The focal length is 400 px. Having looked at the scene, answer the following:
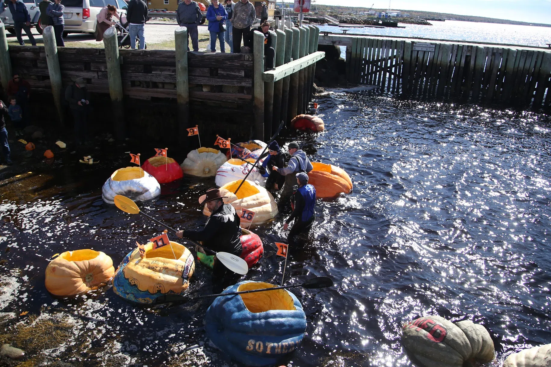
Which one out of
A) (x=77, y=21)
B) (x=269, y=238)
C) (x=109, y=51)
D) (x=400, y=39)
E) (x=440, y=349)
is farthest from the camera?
(x=400, y=39)

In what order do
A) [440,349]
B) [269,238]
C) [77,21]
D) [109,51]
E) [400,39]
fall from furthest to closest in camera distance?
[400,39]
[77,21]
[109,51]
[269,238]
[440,349]

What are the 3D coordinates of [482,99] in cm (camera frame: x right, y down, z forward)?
(1148, -463, 2217)

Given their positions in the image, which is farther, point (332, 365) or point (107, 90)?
point (107, 90)

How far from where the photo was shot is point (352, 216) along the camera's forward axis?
9.13 metres

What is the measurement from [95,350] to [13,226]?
13.2 feet

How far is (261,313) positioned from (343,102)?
16580 mm

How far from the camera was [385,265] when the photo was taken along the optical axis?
744 centimetres

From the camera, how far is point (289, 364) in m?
5.23

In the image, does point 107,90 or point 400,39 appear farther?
point 400,39

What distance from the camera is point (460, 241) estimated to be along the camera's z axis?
27.6 feet

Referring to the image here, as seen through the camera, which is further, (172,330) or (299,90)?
(299,90)

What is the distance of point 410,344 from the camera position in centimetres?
550

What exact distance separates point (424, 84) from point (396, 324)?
21.8 m

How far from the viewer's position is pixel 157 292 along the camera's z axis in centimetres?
591

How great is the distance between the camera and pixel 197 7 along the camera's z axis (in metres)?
12.1

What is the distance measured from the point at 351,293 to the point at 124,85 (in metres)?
9.12

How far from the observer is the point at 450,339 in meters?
5.28

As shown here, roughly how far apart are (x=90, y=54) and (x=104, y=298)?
843 centimetres

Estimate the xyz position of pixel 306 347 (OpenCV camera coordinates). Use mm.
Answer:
(421, 2269, 5530)

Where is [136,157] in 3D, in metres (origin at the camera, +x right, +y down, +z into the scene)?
(-3.11, -0.58, 8.82)

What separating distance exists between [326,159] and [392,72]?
15.2 metres

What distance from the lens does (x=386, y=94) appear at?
22.9m
